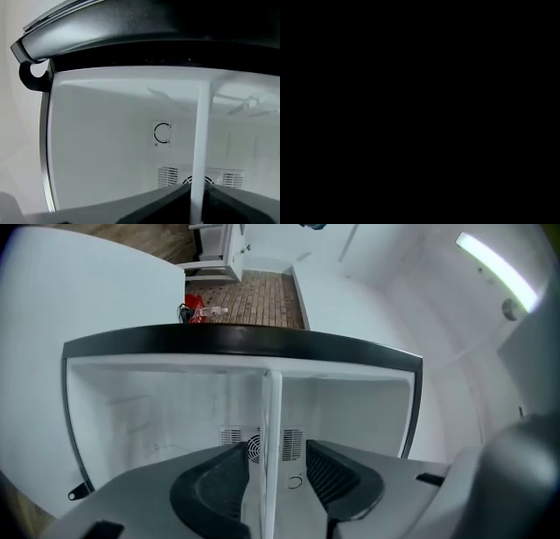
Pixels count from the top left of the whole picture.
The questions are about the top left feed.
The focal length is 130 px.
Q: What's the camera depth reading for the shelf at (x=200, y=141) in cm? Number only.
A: 7.9
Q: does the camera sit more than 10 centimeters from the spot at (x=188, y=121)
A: Yes.
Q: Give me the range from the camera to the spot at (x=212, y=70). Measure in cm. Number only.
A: 8.0
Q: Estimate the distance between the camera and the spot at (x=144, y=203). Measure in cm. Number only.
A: 7.0
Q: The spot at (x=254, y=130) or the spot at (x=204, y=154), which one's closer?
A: spot at (x=204, y=154)
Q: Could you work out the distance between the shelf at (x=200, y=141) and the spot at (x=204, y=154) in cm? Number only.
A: 0.9
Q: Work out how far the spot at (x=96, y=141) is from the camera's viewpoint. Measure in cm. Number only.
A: 19.4
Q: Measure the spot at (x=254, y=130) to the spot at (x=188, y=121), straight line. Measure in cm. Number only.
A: 14.5
